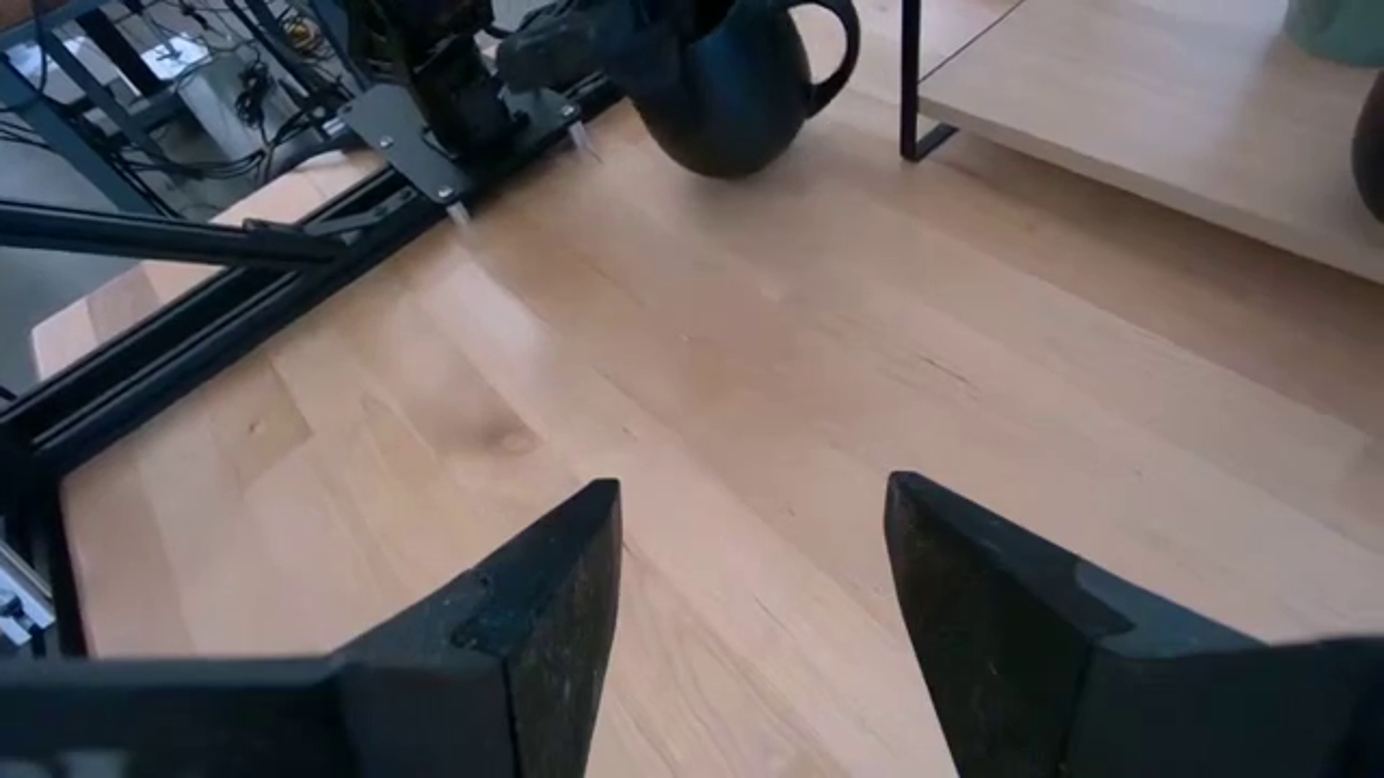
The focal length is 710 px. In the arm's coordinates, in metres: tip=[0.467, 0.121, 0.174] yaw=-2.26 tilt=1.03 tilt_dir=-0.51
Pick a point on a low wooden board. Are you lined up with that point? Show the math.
Low wooden board: pixel (1160, 94)
Spot straight below the gripper: (869, 739)
Error right in the image ~ 0.188 m
Error up in the image ~ 0.279 m
Image right, in the arm's axes = (cos(yaw), sin(yaw)) = (cos(-2.26), sin(-2.26)) = (-0.636, -0.772)
Image up, in the arm's axes = (-sin(yaw), cos(yaw)) = (0.772, -0.636)
Move = error right * image right + error up * image up = 0.188 * (-0.636, -0.772) + 0.279 * (0.772, -0.636) = (0.096, -0.323) m
Target = tip + move = (0.467, 0.121) + (0.096, -0.323) = (0.563, -0.202) m
Length of the move = sqrt(0.096**2 + (-0.323)**2) = 0.337 m
Lined up (within 0.02 m)? 0.337 >= 0.02, so no
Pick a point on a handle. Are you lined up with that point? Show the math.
Handle: pixel (824, 89)
Spot straight below the gripper: (869, 739)
Error right in the image ~ 0.029 m (measured parallel to the ground, though from here the point appears left of the landing spot)
Error up in the image ~ 0.350 m
Image right, in the arm's axes = (cos(yaw), sin(yaw)) = (cos(-2.26), sin(-2.26)) = (-0.636, -0.772)
Image up, in the arm's axes = (-sin(yaw), cos(yaw)) = (0.772, -0.636)
Move = error right * image right + error up * image up = 0.029 * (-0.636, -0.772) + 0.350 * (0.772, -0.636) = (0.252, -0.245) m
Target = tip + move = (0.467, 0.121) + (0.252, -0.245) = (0.719, -0.124) m
Length of the move = sqrt(0.252**2 + (-0.245)**2) = 0.351 m
Lined up (within 0.02 m)? 0.351 >= 0.02, so no
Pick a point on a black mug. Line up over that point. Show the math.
Black mug: pixel (723, 115)
Spot straight below the gripper: (869, 739)
Error right in the image ~ -0.029 m
Error up in the image ~ 0.303 m
Image right, in the arm's axes = (cos(yaw), sin(yaw)) = (cos(-2.26), sin(-2.26)) = (-0.636, -0.772)
Image up, in the arm's axes = (-sin(yaw), cos(yaw)) = (0.772, -0.636)
Move = error right * image right + error up * image up = -0.029 * (-0.636, -0.772) + 0.303 * (0.772, -0.636) = (0.252, -0.170) m
Target = tip + move = (0.467, 0.121) + (0.252, -0.170) = (0.719, -0.049) m
Length of the move = sqrt(0.252**2 + (-0.170)**2) = 0.304 m
Lined up already (within 0.02 m)? 0.304 >= 0.02, so no
